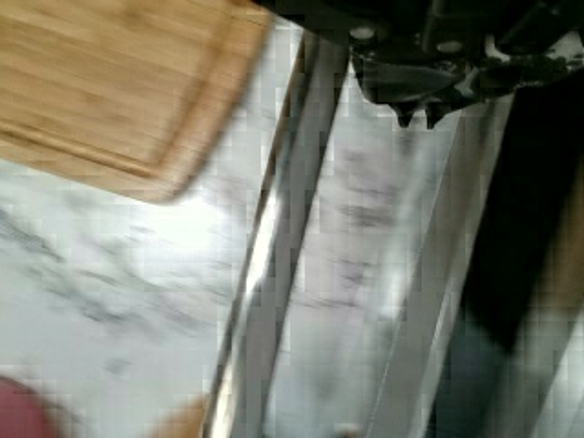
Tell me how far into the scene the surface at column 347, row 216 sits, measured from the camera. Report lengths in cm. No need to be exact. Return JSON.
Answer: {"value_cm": 37}
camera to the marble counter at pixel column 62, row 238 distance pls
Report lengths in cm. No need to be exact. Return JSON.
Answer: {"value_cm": 37}
